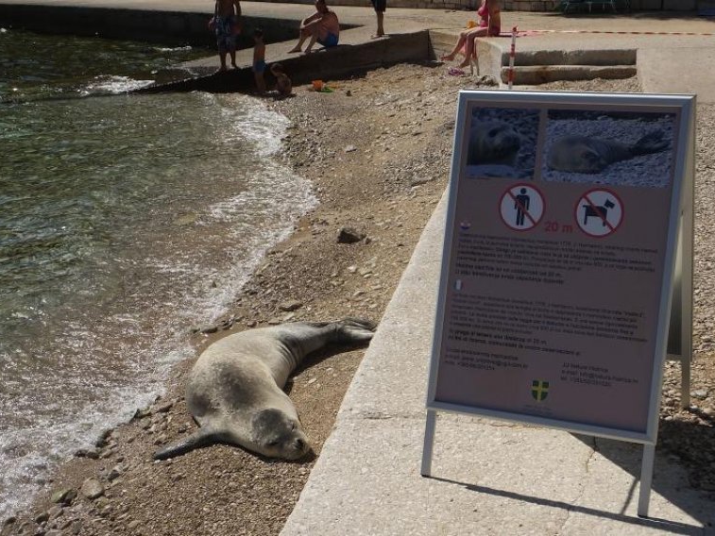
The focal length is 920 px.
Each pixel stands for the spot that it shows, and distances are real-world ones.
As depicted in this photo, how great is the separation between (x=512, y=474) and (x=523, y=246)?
97cm

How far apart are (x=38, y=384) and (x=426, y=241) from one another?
2.99 metres

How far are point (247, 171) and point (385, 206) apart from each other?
10.2 feet

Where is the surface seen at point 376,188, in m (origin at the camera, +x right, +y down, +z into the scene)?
(0.21, -0.90, 10.31)

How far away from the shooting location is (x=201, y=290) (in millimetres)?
8168

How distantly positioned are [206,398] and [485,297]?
9.11ft

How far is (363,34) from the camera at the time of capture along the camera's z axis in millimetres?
18094

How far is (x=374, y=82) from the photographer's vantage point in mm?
16406

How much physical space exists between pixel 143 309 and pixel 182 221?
2.28 metres

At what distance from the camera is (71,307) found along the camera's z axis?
25.9ft

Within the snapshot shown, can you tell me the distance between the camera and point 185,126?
46.4ft

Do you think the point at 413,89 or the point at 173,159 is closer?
the point at 173,159

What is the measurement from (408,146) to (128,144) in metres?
4.27

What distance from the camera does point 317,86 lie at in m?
16.2

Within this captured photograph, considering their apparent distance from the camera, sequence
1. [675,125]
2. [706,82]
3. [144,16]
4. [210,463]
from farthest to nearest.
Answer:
[144,16] → [706,82] → [210,463] → [675,125]

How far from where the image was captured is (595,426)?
3.42m

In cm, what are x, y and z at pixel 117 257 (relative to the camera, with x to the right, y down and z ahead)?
(-236, -11, 901)

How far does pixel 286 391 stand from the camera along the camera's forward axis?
20.0ft

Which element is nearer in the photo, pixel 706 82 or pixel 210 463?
pixel 210 463

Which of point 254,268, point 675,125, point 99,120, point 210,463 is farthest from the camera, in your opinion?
point 99,120

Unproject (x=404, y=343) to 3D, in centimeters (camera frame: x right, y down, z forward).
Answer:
(25, 41, 494)

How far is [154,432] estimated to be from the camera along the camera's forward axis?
19.2ft

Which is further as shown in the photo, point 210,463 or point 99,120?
point 99,120
